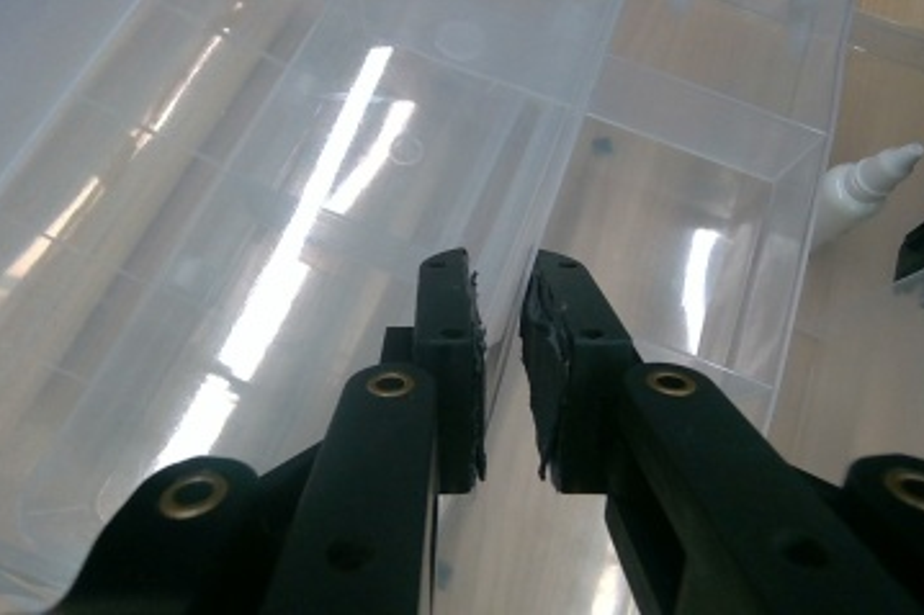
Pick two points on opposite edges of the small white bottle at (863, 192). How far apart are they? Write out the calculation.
Physical size ≈ 2.6 cm
Opposite edges: (847, 165), (875, 212)
Size in the image = sqrt((875 - 847)^2 + (212 - 165)^2) = 55 px
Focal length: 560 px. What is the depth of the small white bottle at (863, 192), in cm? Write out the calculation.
Distance from the camera = focal length * physical size / size in the image = 560 * 2.6 / 55 = 26.5 cm
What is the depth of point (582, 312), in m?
0.09
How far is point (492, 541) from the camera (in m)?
0.27
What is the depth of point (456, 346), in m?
0.09
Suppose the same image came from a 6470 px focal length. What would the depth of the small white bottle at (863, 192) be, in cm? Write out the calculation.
Distance from the camera = focal length * physical size / size in the image = 6470 * 2.6 / 55 = 305.9 cm
